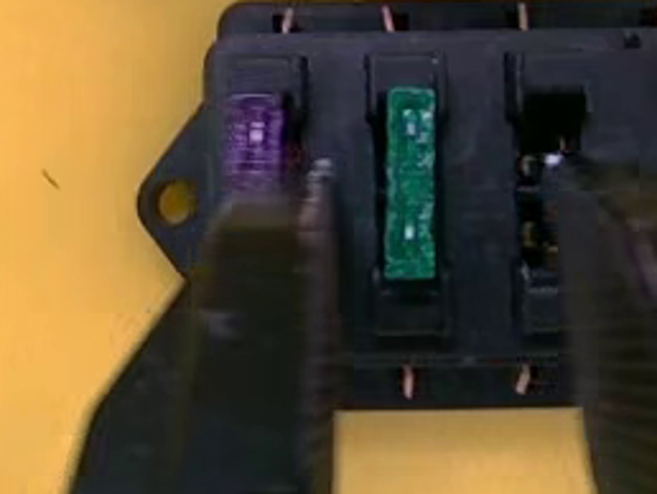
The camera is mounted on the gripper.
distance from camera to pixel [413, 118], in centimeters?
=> It's roughly 10.2 centimeters from the lens.
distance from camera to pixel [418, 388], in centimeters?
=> It's roughly 11.6 centimeters from the lens.
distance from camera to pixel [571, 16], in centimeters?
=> It's roughly 11.6 centimeters from the lens.
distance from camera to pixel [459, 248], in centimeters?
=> It's roughly 10.3 centimeters from the lens.
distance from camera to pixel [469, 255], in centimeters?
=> It's roughly 10.3 centimeters from the lens.
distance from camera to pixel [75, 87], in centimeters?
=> It's roughly 12.1 centimeters from the lens.
